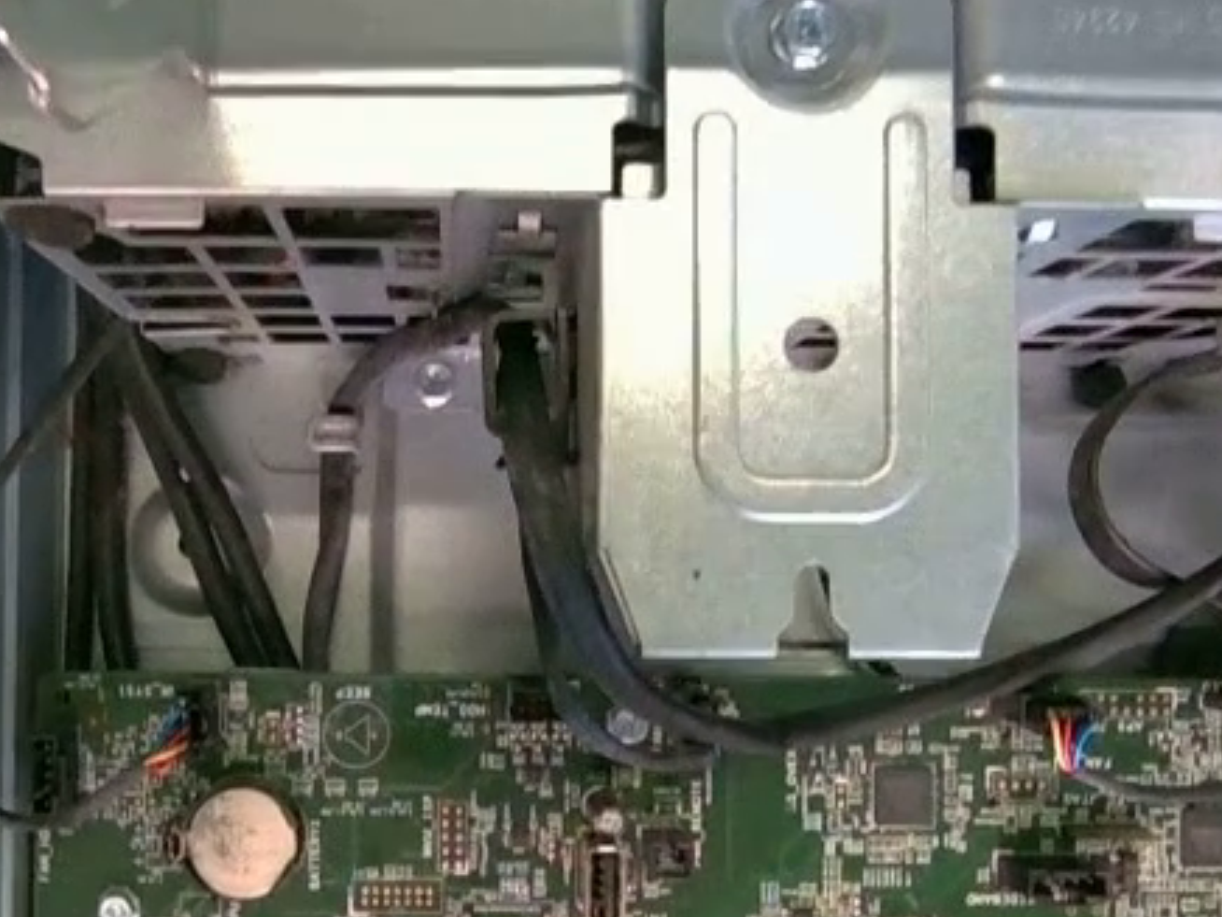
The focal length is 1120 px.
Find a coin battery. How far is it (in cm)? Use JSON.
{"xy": [234, 839], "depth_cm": 20.1}
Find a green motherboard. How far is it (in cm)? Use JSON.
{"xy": [402, 803], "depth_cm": 20.7}
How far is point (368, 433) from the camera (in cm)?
22.3
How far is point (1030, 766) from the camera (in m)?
0.207
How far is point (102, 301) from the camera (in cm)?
19.6
